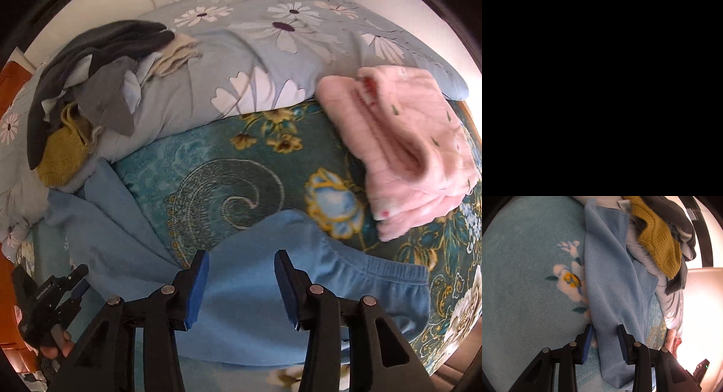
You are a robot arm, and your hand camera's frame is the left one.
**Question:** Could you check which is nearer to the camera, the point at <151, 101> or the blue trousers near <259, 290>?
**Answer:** The blue trousers near <259, 290>

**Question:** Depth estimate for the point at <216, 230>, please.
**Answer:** 21.2 centimetres

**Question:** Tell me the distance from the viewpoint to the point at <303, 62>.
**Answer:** 19.4 centimetres

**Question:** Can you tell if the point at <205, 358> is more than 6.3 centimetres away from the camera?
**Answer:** Yes

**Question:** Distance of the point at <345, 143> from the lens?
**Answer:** 19.0 centimetres

